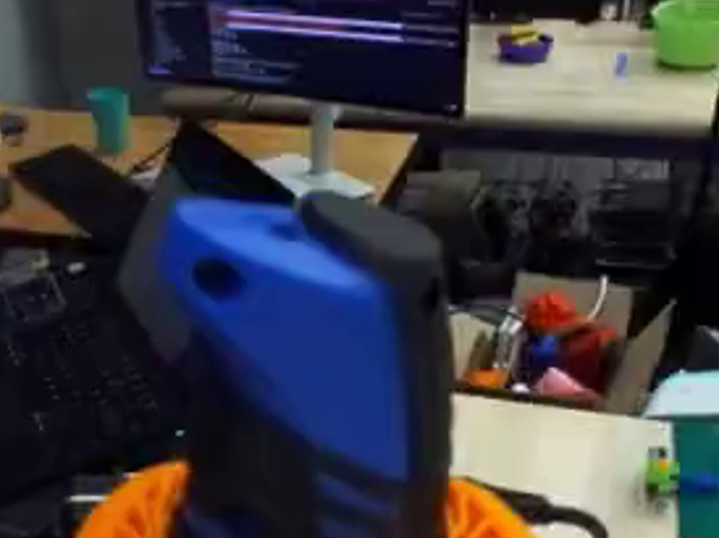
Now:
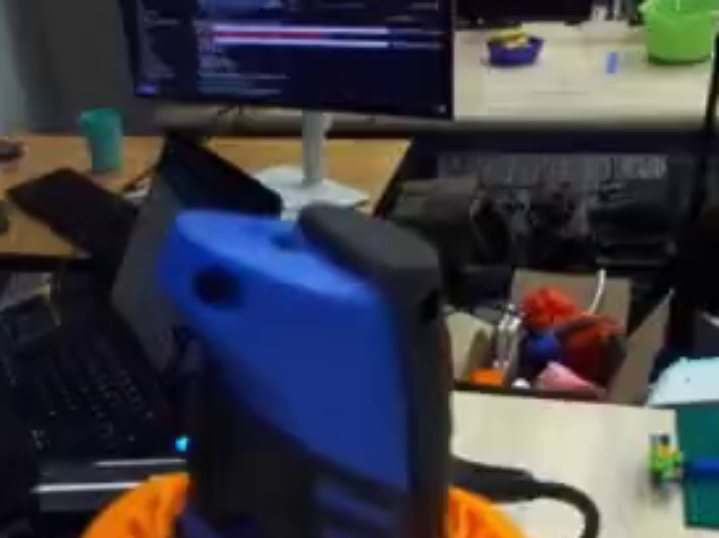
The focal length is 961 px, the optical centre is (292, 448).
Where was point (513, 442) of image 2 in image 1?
[511, 447]
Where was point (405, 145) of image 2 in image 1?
[412, 139]
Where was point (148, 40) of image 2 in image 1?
[159, 21]
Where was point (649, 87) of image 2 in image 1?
[657, 92]
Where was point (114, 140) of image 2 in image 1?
[121, 119]
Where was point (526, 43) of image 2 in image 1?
[536, 40]
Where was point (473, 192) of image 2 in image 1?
[475, 187]
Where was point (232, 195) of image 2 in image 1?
[237, 182]
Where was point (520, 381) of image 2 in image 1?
[520, 385]
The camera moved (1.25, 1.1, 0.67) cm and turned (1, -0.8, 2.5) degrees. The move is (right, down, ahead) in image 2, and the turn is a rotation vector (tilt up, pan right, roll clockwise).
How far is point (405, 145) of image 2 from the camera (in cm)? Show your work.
Same point in image 1: (412, 139)
Lens distortion: small
Corrected for the turn = (412, 139) rotated by (-1, 0.8, -2.5) degrees = (412, 152)
Disparity in x = 412 − 405 = 7 px, too small to triangulate
Depth by eye ≈ 183.1 cm
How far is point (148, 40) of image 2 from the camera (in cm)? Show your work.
Same point in image 1: (159, 21)
Lens distortion: small
Corrected for the turn = (159, 21) rotated by (-1, 0.8, -2.5) degrees = (156, 48)
Disparity in x = 156 − 148 = 8 px, too small to triangulate
Depth by eye ≈ 160.5 cm
